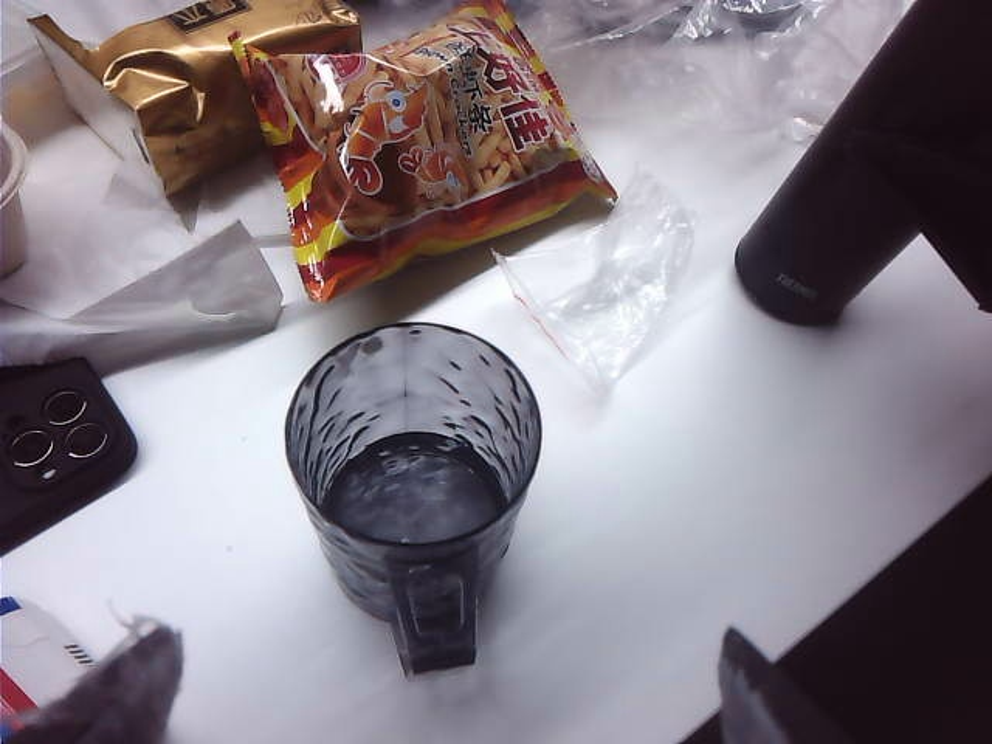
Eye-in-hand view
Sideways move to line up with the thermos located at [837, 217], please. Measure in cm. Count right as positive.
+15.3
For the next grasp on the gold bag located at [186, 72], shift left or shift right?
left
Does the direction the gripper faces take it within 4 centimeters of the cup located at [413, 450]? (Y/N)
N.
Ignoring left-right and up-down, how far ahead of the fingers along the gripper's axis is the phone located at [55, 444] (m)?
0.169
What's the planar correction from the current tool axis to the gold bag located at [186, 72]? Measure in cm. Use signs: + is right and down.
-14.8, -4.2
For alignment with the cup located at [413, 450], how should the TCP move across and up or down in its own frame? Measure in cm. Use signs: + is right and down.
-3.3, +9.2
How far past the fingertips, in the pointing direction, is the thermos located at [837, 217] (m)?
0.246
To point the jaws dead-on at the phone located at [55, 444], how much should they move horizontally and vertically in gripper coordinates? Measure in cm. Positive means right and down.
-17.5, +8.3
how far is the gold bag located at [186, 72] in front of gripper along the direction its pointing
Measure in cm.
30.0
